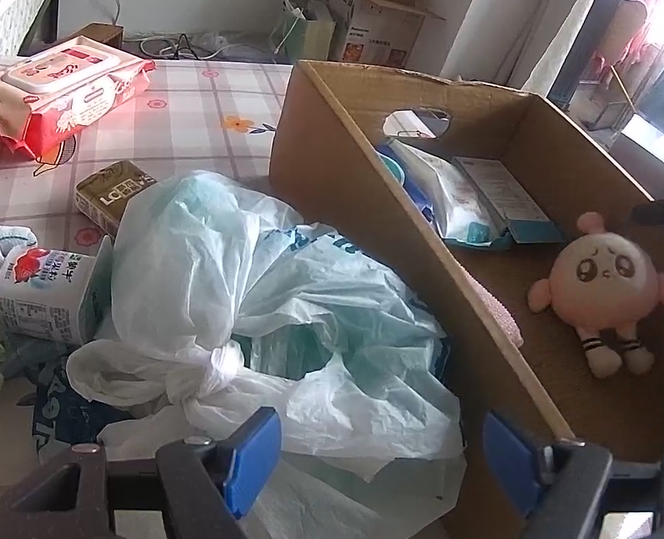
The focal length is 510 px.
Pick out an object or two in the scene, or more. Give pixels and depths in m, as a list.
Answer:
- cardboard box (432, 270): 0.254 m
- plastic bag (268, 297): 0.216 m

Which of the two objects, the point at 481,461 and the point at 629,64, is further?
the point at 629,64

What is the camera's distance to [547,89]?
170.3 cm

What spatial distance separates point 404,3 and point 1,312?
1768 mm

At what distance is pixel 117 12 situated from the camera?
1.648 m

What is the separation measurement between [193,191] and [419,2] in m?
1.760

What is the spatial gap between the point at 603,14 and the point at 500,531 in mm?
2082

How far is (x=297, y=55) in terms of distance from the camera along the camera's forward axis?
171.6 cm

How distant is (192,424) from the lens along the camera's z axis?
18.5cm

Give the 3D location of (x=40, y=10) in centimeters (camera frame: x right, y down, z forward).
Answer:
(-87.1, -76.2, 117.6)

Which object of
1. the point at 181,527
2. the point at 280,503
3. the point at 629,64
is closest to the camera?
the point at 181,527

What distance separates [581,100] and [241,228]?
2.532 metres

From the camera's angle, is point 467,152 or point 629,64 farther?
point 629,64

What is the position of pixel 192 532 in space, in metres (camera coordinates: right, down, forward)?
(-0.021, 0.038, 0.065)

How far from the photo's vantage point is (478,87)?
1.573 feet

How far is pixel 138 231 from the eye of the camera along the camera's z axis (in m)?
0.266

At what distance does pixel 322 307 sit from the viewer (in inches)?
8.56

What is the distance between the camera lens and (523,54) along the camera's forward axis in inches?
63.47
